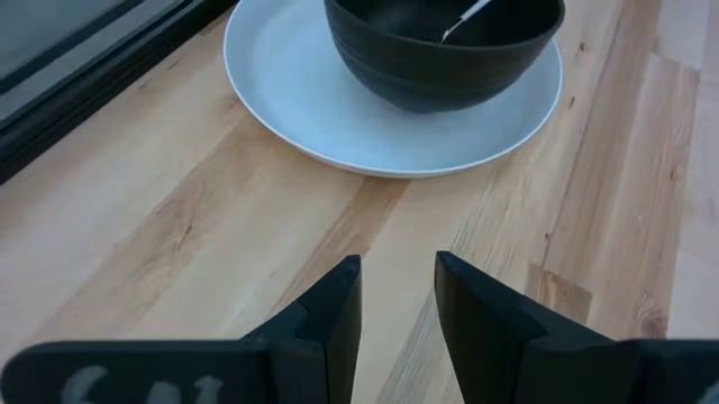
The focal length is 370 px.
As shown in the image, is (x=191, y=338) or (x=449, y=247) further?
(x=449, y=247)

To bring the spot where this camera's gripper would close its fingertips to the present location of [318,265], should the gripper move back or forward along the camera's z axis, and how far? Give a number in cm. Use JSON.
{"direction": "forward", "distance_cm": 10.3}

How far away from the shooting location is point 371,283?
0.688 feet

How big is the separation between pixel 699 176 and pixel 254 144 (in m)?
0.321

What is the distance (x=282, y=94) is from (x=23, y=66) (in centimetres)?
166.9

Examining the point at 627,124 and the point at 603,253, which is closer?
the point at 603,253

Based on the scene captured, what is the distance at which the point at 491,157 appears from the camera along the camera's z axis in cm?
23.2

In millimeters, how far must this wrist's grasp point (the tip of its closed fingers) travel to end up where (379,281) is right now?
104

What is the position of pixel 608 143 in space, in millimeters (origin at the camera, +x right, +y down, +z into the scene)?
(186, -48, 273)

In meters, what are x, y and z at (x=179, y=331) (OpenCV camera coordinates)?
(-0.097, 0.066, 0.191)

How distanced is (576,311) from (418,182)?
121 mm

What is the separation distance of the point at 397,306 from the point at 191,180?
0.500 ft

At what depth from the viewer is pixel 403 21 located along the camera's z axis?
287 mm

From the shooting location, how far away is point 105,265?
205 millimetres

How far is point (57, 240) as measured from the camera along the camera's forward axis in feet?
0.689

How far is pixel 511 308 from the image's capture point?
0.230 feet

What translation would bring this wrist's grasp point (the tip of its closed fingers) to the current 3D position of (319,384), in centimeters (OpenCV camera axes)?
(-1.6, 0.7, -5.6)

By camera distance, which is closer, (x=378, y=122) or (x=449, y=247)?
(x=449, y=247)

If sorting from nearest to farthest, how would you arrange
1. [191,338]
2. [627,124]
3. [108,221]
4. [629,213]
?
[191,338]
[108,221]
[629,213]
[627,124]

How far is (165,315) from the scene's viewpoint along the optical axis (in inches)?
7.65

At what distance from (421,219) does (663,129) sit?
21.7 cm

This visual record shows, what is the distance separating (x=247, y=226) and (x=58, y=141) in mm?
146

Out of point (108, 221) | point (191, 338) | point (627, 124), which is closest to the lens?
point (191, 338)

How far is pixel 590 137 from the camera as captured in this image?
0.902ft

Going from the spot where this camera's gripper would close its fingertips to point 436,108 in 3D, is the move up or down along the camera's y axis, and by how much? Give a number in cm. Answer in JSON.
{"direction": "up", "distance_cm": 8.0}

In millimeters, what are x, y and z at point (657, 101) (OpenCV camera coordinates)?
(245, -87, 299)

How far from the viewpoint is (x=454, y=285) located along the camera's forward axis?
8.8 centimetres
